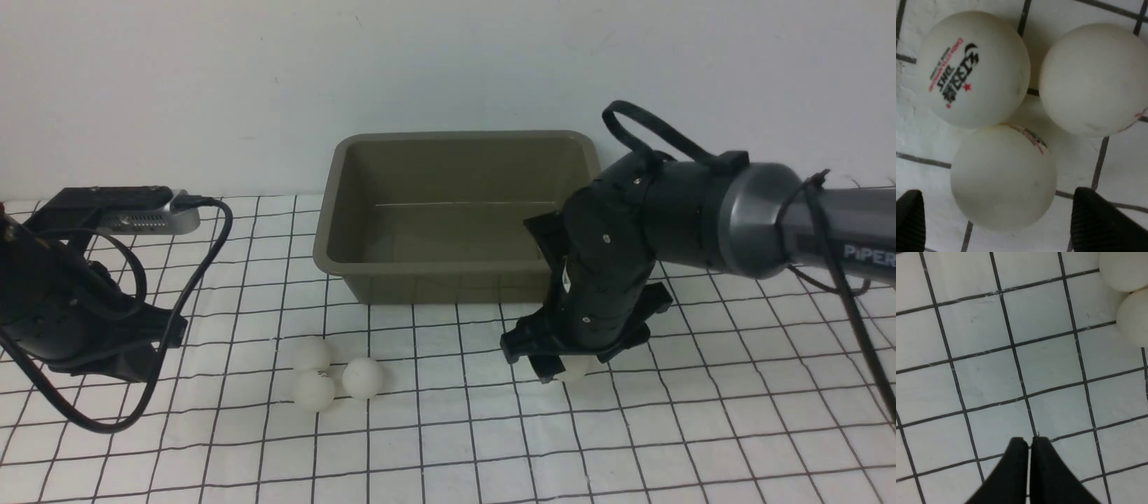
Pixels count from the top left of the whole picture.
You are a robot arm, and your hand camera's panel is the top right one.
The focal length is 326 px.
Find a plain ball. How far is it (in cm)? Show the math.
Pixel: (1098, 79)
Edges: (1097, 23), (1097, 137)
Size in the image = 137 − 23 = 114 px
Physical size ≈ 3.9 cm
Distance from the camera = focal length × physical size / size in the image = 326 × 3.9 / 114 = 11.2 cm
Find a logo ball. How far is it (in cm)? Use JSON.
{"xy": [974, 68], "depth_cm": 9.6}
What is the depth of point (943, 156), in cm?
13.9
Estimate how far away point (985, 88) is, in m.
0.098
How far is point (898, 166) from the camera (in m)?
0.138
